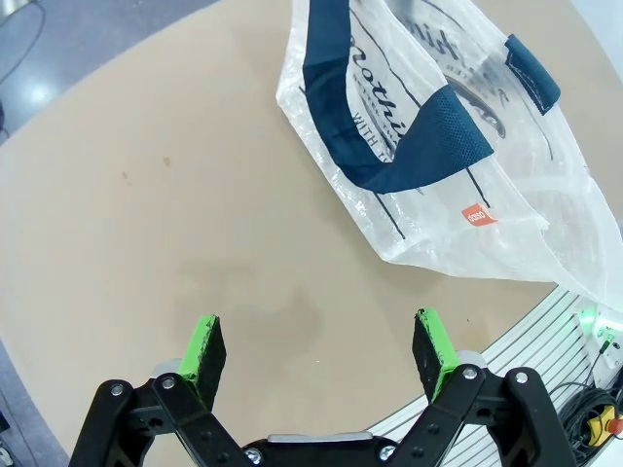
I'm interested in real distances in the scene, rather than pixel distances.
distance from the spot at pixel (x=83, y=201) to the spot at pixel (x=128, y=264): 10.6 centimetres
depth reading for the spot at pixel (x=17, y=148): 37.7 centimetres
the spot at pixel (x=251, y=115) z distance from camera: 40.7 centimetres
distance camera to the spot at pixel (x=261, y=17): 41.6 centimetres
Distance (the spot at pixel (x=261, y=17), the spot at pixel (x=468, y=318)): 48.7 centimetres
